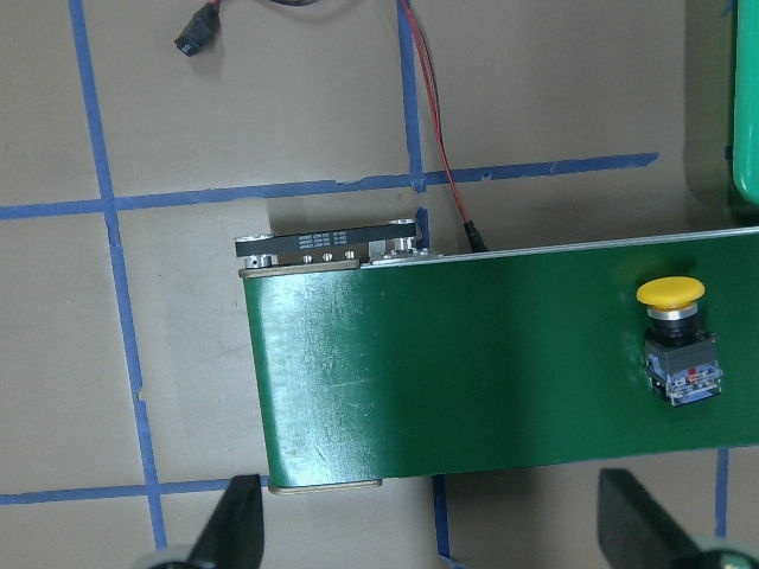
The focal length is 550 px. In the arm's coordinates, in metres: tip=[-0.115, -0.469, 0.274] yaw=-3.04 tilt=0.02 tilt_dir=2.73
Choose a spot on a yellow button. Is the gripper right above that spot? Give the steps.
Yellow button: at (670, 293)
Where the gripper would land: (399, 335)
Offset right in the picture ~ 0.173 m
Offset up in the picture ~ 0.027 m
Picture right, in the arm's axes = (cos(yaw), sin(yaw)) = (cos(-3.04), sin(-3.04)) = (-0.995, -0.101)
Picture up, in the arm's axes = (-sin(yaw), cos(yaw)) = (0.101, -0.995)
Move = offset right * picture right + offset up * picture up = 0.173 * (-0.995, -0.101) + 0.027 * (0.101, -0.995) = (-0.169, -0.044) m
New position = tip + move = (-0.115, -0.469) + (-0.169, -0.044) = (-0.284, -0.513) m
Length of the move = sqrt((-0.169)**2 + (-0.044)**2) = 0.175 m
Lined up (within 0.02 m)? 0.175 >= 0.02, so no
